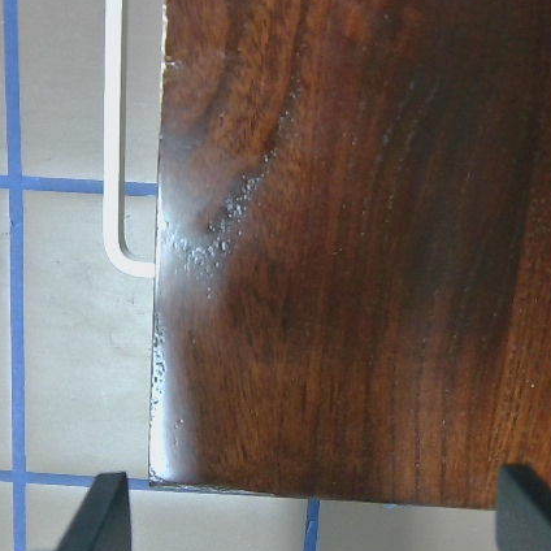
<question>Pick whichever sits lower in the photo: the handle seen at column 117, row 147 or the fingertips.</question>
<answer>the fingertips</answer>
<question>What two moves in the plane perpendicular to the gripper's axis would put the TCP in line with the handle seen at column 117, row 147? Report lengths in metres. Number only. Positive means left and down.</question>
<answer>[0.088, -0.101]</answer>
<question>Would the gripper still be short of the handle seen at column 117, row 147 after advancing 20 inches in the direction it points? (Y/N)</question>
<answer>N</answer>
